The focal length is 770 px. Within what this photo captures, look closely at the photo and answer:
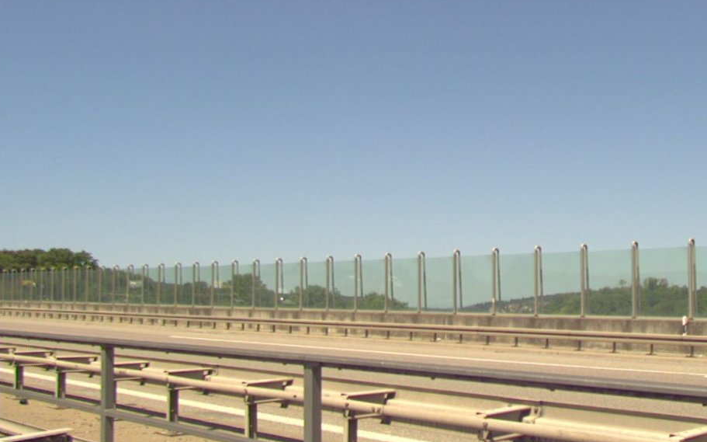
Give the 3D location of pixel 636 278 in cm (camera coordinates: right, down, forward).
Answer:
(942, 183, 2473)

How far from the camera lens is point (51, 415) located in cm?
922

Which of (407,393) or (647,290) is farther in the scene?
(647,290)

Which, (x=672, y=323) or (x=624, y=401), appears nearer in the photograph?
(x=624, y=401)

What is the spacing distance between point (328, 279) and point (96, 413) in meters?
27.0

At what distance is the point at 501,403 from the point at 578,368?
9148mm

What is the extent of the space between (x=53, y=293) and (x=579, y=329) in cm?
4568

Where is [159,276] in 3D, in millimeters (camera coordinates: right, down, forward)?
(-11477, 3302, 48526)

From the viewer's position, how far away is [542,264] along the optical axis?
2755cm

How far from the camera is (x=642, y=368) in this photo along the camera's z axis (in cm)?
2031

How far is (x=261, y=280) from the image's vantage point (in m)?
41.3

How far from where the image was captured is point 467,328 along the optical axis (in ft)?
98.0

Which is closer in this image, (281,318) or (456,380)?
(456,380)

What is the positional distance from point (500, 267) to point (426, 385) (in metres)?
15.2

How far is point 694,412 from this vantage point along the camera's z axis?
1040 cm

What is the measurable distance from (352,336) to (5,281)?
43925 mm

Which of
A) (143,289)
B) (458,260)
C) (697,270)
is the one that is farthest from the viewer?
(143,289)

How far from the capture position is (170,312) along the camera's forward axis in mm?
47153

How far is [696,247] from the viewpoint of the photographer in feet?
75.8

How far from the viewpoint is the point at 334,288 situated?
119 ft

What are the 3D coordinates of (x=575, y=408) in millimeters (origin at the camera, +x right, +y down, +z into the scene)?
(3224, 2659, 10834)

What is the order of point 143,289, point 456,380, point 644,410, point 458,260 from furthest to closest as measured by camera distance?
point 143,289 > point 458,260 > point 456,380 > point 644,410

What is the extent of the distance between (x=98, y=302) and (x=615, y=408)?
4814 cm
